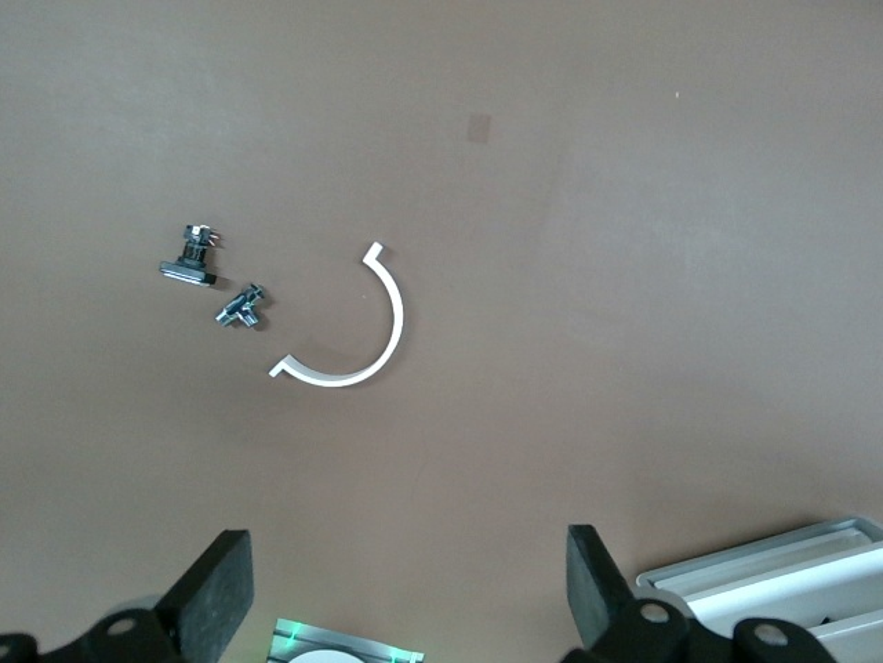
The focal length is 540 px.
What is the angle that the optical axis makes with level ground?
roughly 81 deg

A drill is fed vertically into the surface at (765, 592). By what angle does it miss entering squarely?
roughly 2 deg

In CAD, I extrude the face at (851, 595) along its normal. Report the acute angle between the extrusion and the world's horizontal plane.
roughly 68 deg

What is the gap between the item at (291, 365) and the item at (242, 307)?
roughly 48 millimeters

